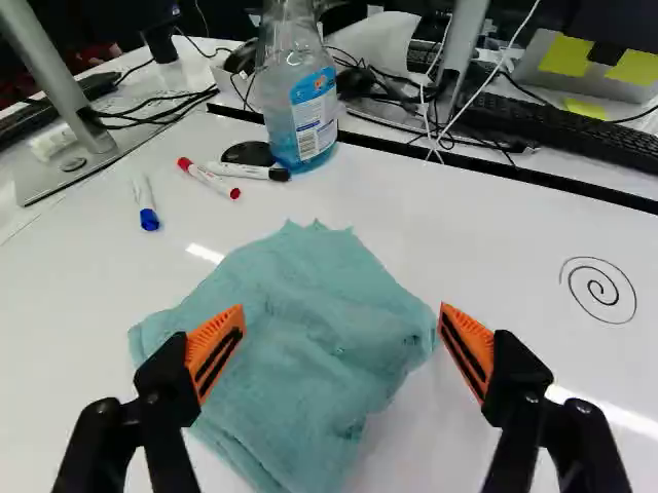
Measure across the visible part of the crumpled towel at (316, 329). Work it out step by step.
Real size: about 20.3 cm
Opposite edges: (203, 441), (382, 265)
Size in pixels = sqrt((382 - 203)^2 + (441 - 265)^2) = 251 px
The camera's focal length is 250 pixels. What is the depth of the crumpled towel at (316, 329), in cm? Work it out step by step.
Distance = focal length * real size / size in pixels = 250 * 20.3 / 251 = 20.2 cm
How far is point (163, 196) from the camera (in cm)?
32.7
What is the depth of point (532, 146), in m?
0.39
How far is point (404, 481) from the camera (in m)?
0.16
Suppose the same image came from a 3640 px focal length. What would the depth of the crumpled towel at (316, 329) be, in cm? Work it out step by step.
Distance = focal length * real size / size in pixels = 3640 * 20.3 / 251 = 294.4 cm
